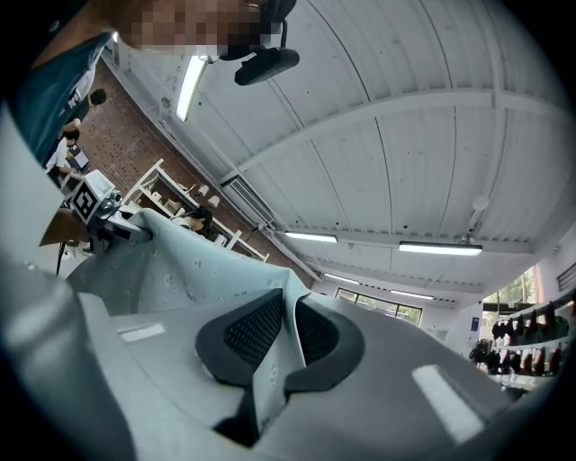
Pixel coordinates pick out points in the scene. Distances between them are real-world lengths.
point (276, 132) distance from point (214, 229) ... 2.36 metres.
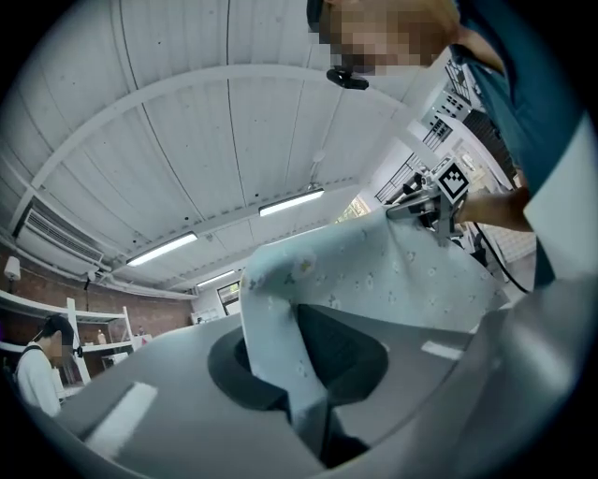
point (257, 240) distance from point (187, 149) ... 3.04 metres.
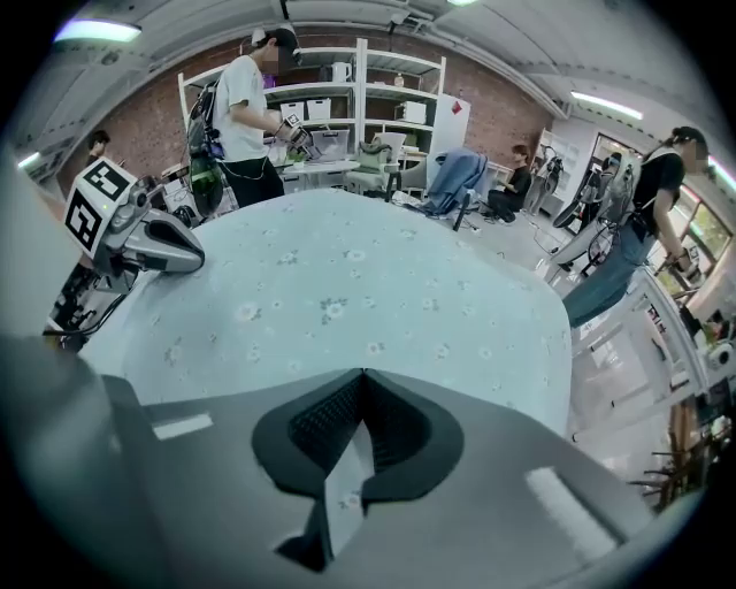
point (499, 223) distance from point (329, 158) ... 2.50 metres.
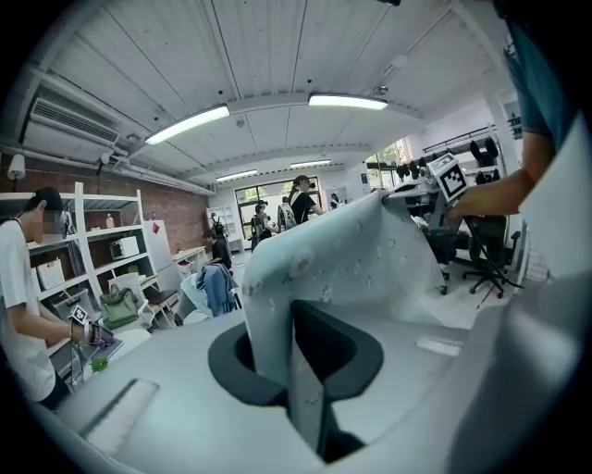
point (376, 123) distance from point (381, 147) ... 1.53 metres.
